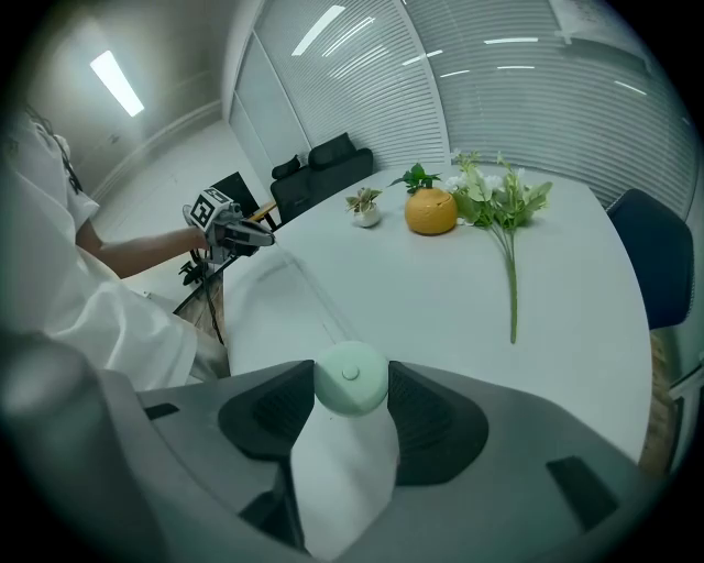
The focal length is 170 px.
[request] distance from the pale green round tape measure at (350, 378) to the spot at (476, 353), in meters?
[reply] 0.129 meters
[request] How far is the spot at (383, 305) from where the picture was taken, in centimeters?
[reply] 21.7 centimeters
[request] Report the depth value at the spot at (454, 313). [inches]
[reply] 6.7 inches
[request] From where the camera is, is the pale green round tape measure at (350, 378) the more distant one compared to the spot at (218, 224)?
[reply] nope
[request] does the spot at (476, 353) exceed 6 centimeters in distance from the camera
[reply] yep
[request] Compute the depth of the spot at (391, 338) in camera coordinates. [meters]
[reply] 0.180 meters
